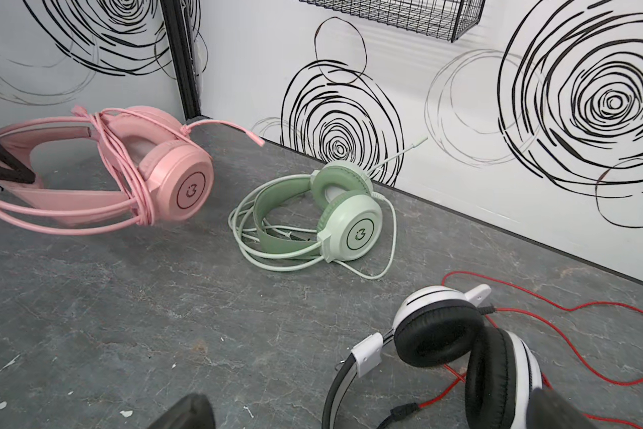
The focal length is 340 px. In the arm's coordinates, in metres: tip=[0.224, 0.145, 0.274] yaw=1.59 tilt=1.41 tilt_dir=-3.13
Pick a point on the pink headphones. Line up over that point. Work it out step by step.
Pink headphones: pixel (156, 162)
Going straight down, the gripper lands: below the image
Gap right in the image ≈ -0.236 m
Gap up in the image ≈ 0.309 m
Image right, in the arm's axes = (cos(yaw), sin(yaw)) = (cos(1.59), sin(1.59)) = (-0.019, 1.000)
Image up, in the arm's axes = (-sin(yaw), cos(yaw)) = (-1.000, -0.019)
Move = gap right × image right + gap up × image up = -0.236 × (-0.019, 1.000) + 0.309 × (-1.000, -0.019) = (-0.305, -0.242) m
Goal = tip + move = (0.224, 0.145) + (-0.305, -0.242) = (-0.081, -0.097) m
Length of the move = √((-0.305)² + (-0.242)²) = 0.389 m
Lined up before the move (within 0.02 m)? 0.389 ≥ 0.02, so no
